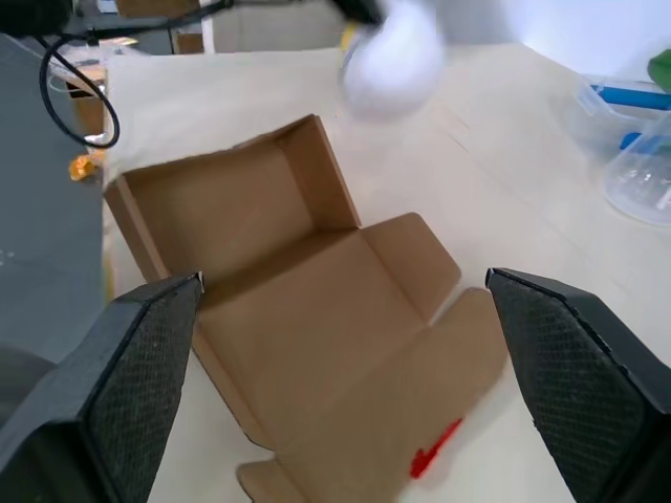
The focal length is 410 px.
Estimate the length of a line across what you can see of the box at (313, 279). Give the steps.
True size ≈ 24.1 cm
Edge pixels: (248, 143), (408, 480)
Size in pixels = √((408 − 248)² + (480 − 143)²) = 373 px
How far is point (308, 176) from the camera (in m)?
0.320
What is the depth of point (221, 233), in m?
0.290
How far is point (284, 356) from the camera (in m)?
0.238
